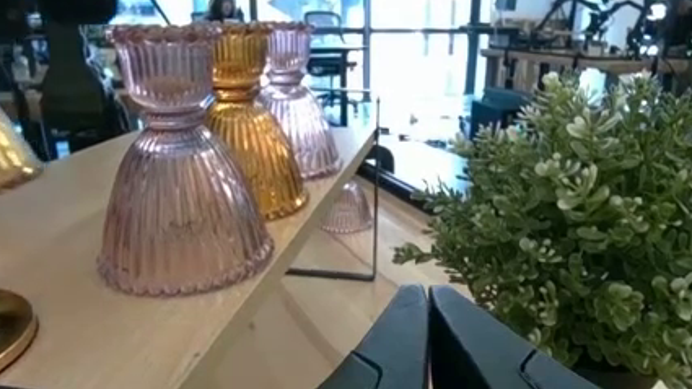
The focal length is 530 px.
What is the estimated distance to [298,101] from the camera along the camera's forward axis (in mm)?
334

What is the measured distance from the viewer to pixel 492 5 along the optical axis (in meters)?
3.699

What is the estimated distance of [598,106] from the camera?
23.1cm

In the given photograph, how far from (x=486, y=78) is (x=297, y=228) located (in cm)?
357.5

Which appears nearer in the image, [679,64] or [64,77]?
[64,77]

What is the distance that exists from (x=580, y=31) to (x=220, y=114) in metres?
3.561

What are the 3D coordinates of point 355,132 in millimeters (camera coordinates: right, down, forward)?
(9, -50, 441)

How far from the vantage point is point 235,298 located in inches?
7.55

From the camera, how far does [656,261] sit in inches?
8.19

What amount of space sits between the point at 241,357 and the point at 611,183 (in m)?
0.299

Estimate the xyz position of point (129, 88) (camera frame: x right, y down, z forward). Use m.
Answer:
(-0.074, -0.036, 0.191)

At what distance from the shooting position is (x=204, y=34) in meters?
0.190

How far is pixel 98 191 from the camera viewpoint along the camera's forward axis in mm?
313

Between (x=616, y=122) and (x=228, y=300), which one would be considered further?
(x=616, y=122)

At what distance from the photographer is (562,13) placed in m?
3.473

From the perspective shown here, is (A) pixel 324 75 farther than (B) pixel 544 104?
Yes

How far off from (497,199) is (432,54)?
4.340 meters

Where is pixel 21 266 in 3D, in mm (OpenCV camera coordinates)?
(-129, 29, 220)

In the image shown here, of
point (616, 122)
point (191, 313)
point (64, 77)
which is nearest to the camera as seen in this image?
point (191, 313)

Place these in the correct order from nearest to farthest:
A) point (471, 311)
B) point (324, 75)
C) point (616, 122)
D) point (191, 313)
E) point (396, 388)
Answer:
1. point (396, 388)
2. point (471, 311)
3. point (191, 313)
4. point (616, 122)
5. point (324, 75)

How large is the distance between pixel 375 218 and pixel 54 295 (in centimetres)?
45.8

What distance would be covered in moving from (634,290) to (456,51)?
437.5 centimetres

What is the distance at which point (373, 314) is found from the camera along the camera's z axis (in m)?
0.455
